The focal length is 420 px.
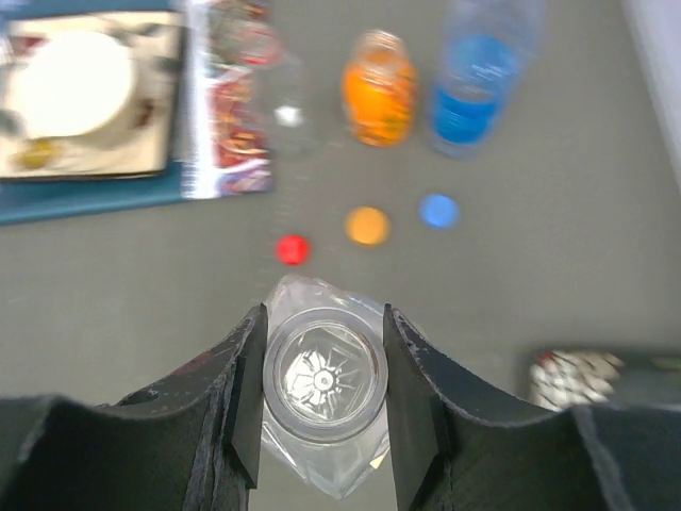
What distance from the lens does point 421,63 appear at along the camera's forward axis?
1.520 feet

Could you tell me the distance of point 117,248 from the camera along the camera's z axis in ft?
1.46

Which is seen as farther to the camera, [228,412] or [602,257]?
[602,257]

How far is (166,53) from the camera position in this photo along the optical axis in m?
0.47

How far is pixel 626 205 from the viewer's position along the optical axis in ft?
1.34

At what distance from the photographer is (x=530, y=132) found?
0.43 metres

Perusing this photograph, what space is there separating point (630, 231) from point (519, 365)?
6.82 inches

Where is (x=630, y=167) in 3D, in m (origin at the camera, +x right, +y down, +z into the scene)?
(0.294, -0.093, 0.418)

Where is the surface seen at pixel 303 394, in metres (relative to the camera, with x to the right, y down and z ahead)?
(-0.011, 0.042, 0.130)

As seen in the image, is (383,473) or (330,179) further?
(330,179)

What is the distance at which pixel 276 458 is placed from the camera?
0.38 meters

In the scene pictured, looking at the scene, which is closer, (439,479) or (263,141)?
(439,479)

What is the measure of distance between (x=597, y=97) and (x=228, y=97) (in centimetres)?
40.0

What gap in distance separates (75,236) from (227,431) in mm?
470

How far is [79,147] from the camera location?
1.514 feet

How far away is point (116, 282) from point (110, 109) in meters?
0.17

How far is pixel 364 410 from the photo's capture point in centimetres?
13.1

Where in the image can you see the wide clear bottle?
[319,468]
